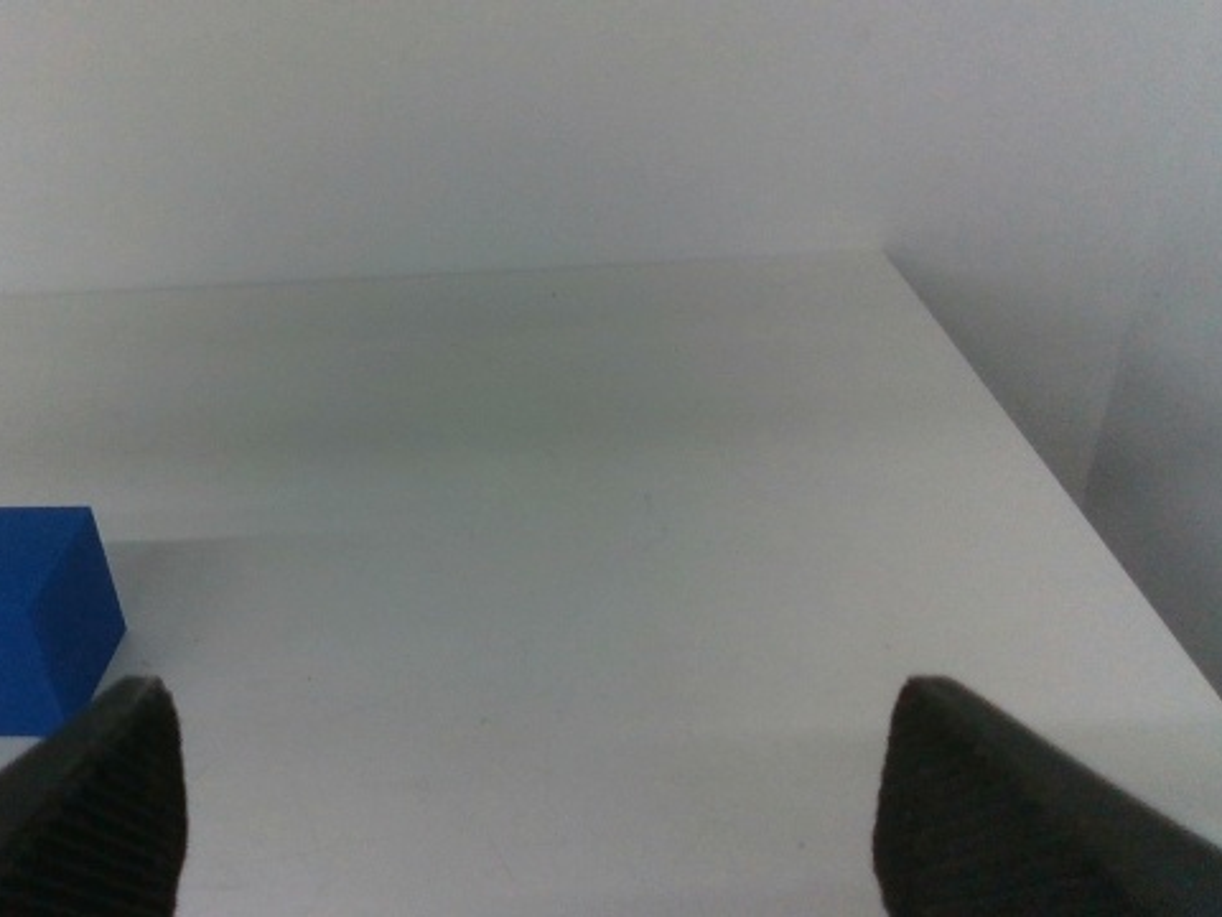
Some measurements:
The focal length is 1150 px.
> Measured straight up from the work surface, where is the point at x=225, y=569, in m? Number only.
0.000
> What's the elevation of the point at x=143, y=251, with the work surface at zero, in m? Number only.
0.022
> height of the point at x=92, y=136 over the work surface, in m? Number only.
0.085
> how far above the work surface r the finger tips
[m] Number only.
0.151
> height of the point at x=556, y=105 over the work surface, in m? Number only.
0.088
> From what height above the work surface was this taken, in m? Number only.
0.241
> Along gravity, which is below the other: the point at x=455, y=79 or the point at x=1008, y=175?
point at x=1008, y=175
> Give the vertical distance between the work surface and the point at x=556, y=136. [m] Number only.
0.072
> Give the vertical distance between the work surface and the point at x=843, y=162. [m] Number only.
0.050
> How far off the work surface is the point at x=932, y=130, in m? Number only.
0.064
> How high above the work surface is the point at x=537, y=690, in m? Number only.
0.000
